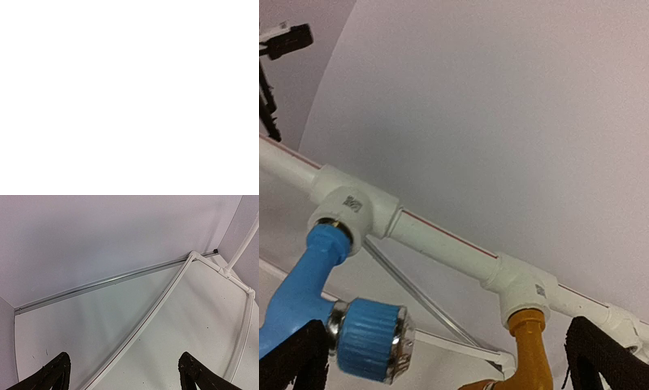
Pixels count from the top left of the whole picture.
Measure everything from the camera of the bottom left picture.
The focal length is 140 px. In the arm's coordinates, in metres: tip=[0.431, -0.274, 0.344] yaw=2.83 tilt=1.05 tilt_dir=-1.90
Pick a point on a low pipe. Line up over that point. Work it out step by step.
Low pipe: pixel (162, 298)
Going straight down, the gripper lands at: (122, 370)
Gap right in the picture ≈ 0.143 m
Gap up in the picture ≈ 0.247 m
Picture right, in the arm's axes = (cos(yaw), sin(yaw)) = (cos(2.83), sin(2.83)) = (-0.952, 0.307)
Picture up, in the arm's axes = (-sin(yaw), cos(yaw)) = (-0.307, -0.952)
Move = gap right × picture right + gap up × picture up = 0.143 × (-0.952, 0.307) + 0.247 × (-0.307, -0.952) = (-0.212, -0.191) m
Target = tip + move = (0.431, -0.274) + (-0.212, -0.191) = (0.219, -0.465) m
Length of the move = √((-0.212)² + (-0.191)²) = 0.285 m
Lined up before the move (within 0.02 m)? 0.285 ≥ 0.02, so no
